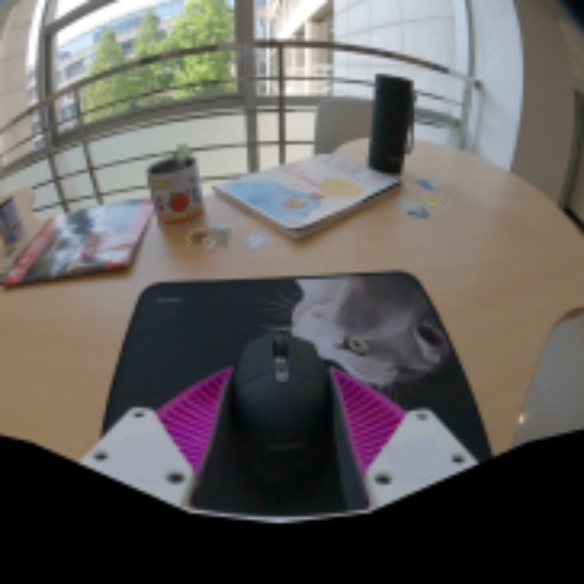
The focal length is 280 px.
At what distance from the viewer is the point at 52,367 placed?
193mm

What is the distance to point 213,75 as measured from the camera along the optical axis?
3.992ft

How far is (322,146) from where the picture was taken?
1125mm

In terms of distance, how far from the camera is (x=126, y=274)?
11.58 inches

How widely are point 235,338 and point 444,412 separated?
18.7 centimetres

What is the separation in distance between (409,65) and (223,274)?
1.84 m

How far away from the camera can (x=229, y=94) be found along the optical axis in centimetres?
132.3

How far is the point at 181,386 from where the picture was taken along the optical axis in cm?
20.1

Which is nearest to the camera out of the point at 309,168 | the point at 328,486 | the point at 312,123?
the point at 328,486

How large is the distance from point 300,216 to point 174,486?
1.142 ft

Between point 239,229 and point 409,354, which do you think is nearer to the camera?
point 409,354

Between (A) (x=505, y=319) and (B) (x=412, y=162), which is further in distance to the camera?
(B) (x=412, y=162)

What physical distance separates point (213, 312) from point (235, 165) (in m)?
1.63

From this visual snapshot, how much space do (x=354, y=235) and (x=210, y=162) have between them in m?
1.56

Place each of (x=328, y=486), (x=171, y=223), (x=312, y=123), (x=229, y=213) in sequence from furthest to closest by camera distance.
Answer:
(x=312, y=123) → (x=229, y=213) → (x=171, y=223) → (x=328, y=486)

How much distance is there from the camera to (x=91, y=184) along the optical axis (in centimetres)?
149.1

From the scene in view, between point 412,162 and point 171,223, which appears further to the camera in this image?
point 412,162

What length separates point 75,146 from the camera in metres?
1.29

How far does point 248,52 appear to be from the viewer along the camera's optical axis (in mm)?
1110

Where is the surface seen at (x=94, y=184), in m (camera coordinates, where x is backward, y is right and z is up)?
(-1.485, -1.372, 0.721)

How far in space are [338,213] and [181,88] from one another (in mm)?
1548

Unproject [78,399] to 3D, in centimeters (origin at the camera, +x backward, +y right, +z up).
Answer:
(-17.7, -18.4, -10.0)

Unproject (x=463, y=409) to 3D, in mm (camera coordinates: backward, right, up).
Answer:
(-184, 142, -100)
